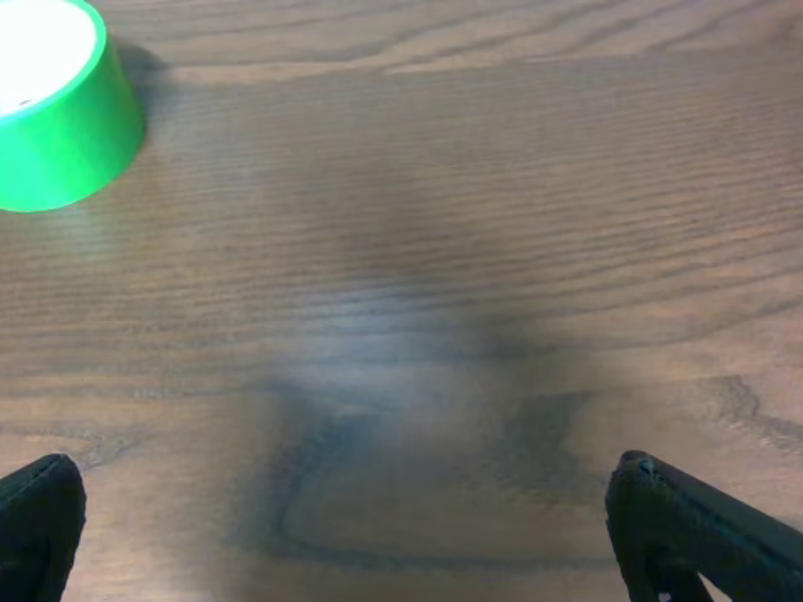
L/R offset from the fingertips to the green roll seen at <7, 86> (metres; positive means right): -0.167
Tool tip up/down in camera frame to the green roll seen at <7, 86>: up
approach-axis distance from the jaw tips to the green roll seen at <7, 86> (metres): 0.215
